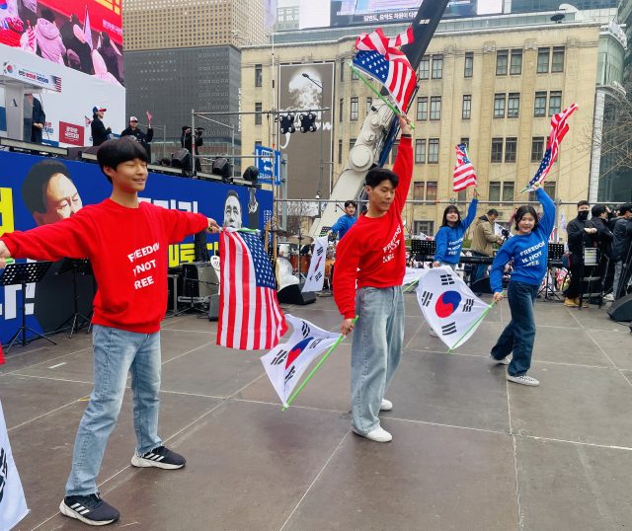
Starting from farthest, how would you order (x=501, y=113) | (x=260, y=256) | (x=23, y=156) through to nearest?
(x=501, y=113), (x=23, y=156), (x=260, y=256)

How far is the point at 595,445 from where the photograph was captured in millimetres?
4004

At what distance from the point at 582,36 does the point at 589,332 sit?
44851 mm

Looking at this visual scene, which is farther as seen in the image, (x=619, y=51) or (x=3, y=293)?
(x=619, y=51)

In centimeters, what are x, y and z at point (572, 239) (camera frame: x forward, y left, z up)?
(1066, -522, 53)

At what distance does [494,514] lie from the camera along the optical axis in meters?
3.03

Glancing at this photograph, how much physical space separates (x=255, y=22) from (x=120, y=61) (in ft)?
160

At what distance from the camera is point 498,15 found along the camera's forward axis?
52.1 metres

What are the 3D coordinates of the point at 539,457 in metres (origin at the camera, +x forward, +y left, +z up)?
(3.78, -1.61, -1.39)

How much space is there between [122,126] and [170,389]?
1948 centimetres

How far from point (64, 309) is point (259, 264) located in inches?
201

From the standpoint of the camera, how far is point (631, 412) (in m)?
4.74

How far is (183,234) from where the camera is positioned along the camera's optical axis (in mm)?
3436

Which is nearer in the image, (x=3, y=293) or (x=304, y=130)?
(x=3, y=293)

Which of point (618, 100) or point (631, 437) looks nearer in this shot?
point (631, 437)

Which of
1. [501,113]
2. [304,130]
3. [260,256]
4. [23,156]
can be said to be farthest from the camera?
[501,113]

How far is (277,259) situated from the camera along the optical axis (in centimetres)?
1080

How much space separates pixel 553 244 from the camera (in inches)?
445

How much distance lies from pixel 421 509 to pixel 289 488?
0.82 m

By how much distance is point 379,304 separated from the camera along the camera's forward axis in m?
3.94

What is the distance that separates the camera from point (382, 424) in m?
4.39

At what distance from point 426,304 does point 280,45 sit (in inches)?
2004

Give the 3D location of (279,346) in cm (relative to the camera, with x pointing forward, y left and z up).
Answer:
(429, 30, -67)
